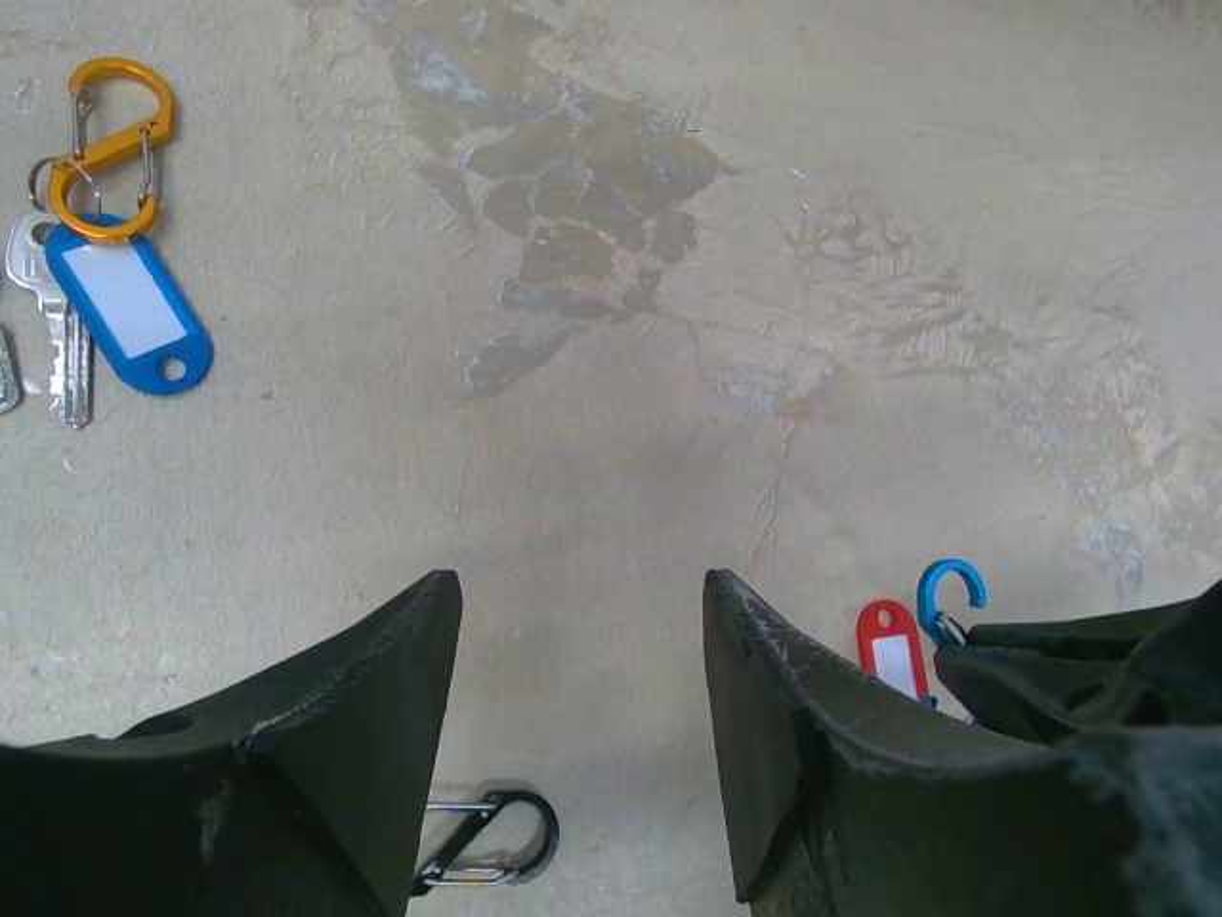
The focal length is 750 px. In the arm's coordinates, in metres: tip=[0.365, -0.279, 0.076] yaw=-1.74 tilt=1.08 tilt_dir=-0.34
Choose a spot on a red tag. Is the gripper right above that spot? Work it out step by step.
Red tag: pixel (888, 635)
Spot straight below the gripper: (522, 601)
Error right in the picture ≈ 0.119 m
Error up in the picture ≈ -0.009 m
Picture right, in the arm's axes = (cos(yaw), sin(yaw)) = (cos(-1.74), sin(-1.74)) = (-0.168, -0.986)
Picture up, in the arm's axes = (-sin(yaw), cos(yaw)) = (0.986, -0.168)
Move = error right · picture right + error up · picture up = 0.119 · (-0.168, -0.986) + (-0.009) · (0.986, -0.168) = (-0.029, -0.116) m
Goal = tip + move = (0.365, -0.279) + (-0.029, -0.116) = (0.336, -0.395) m
Distance to move = √((-0.029)² + (-0.116)²) = 0.120 m
Lined up (within 0.02 m)? 0.120 ≥ 0.02, so no
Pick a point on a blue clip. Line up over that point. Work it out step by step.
Blue clip: pixel (930, 621)
Spot straight below the gripper: (522, 601)
Error right in the picture ≈ 0.122 m
Error up in the picture ≈ -0.006 m
Picture right, in the arm's axes = (cos(yaw), sin(yaw)) = (cos(-1.74), sin(-1.74)) = (-0.168, -0.986)
Picture up, in the arm's axes = (-sin(yaw), cos(yaw)) = (0.986, -0.168)
Move = error right · picture right + error up · picture up = 0.122 · (-0.168, -0.986) + (-0.006) · (0.986, -0.168) = (-0.026, -0.119) m
Goal = tip + move = (0.365, -0.279) + (-0.026, -0.119) = (0.339, -0.398) m
Distance to move = √((-0.026)² + (-0.119)²) = 0.122 m
Lined up to begin with (within 0.02 m)? 0.122 ≥ 0.02, so no
